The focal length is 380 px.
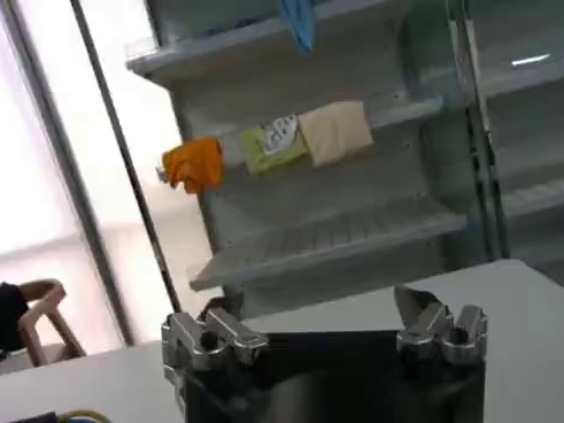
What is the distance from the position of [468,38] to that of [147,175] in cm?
147.1

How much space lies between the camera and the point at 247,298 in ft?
5.280

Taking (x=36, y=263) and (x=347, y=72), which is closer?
(x=347, y=72)

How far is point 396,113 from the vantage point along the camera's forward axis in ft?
3.639

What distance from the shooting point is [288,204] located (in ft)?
5.122

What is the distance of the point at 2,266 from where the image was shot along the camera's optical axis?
2101mm

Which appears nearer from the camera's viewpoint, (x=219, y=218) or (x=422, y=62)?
(x=422, y=62)

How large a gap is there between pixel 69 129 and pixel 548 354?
6.787 ft

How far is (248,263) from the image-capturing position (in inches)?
50.03

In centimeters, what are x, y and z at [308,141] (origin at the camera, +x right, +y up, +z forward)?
(8.0, 20.6, 113.2)

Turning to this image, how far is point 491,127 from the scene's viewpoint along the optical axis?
1403mm

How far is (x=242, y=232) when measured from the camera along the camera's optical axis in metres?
1.607

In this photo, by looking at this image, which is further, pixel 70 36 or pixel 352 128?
pixel 70 36

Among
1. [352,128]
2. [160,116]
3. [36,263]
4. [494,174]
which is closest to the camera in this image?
[494,174]

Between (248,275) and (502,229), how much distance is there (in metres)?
0.763

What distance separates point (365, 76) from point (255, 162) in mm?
632

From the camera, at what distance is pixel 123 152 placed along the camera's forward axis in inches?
43.77

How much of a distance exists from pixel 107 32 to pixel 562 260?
2.148 m

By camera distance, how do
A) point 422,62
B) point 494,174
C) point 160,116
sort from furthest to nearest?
point 160,116 → point 422,62 → point 494,174

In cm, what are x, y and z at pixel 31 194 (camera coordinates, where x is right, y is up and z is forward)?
(-125.3, 8.3, 200.1)

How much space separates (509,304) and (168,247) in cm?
166.4

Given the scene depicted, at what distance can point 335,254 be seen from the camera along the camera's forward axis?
3.854 ft

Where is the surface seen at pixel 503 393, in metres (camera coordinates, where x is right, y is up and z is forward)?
(0.214, -0.176, 0.345)
